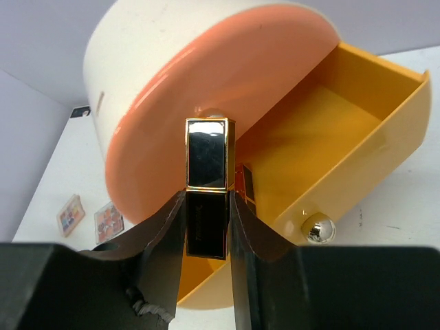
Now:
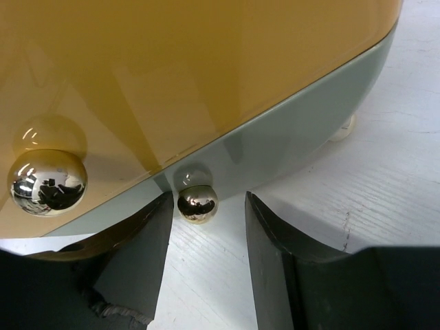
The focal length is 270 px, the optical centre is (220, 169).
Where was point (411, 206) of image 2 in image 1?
[383, 185]
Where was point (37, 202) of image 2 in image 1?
moved
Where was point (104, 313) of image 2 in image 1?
on the gripper
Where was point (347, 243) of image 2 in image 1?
[361, 212]
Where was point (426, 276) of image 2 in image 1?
on the gripper
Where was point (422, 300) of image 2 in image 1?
on the gripper
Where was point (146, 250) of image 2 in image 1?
on the gripper
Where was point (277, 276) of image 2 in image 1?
on the gripper
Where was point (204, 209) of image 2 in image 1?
moved
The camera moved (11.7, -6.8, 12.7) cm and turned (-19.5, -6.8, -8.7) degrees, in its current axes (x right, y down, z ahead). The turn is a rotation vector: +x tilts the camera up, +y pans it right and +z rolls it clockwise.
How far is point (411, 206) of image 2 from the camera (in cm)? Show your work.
Match in image 1: (383, 185)
Lens distortion: small
With the camera's turn undone = (383, 185) rotated by (19.5, 6.8, 8.7) degrees = (437, 119)
Disparity in y = 119 - 206 = -87 px
Pixels from centre = 119 - 169 = -50 px
Depth = (focal length × move down - pixels from centre × move ahead) / disparity = (270 × (-6.8) - (-50) × 12.7) / (-87) = (-1836 - (-635)) / (-87) = -1201 / (-87) = 13.8 cm
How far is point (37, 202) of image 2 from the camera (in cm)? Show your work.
Match in image 1: it moved, so can't triangulate
Depth by eye ≈ 8.2 cm
